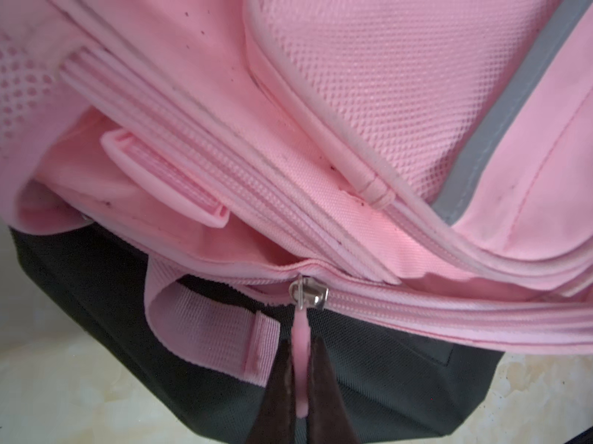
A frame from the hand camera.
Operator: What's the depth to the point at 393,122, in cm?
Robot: About 7.2 cm.
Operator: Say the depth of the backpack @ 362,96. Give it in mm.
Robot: About 71 mm.
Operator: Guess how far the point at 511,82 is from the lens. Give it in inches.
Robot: About 3.3 in.
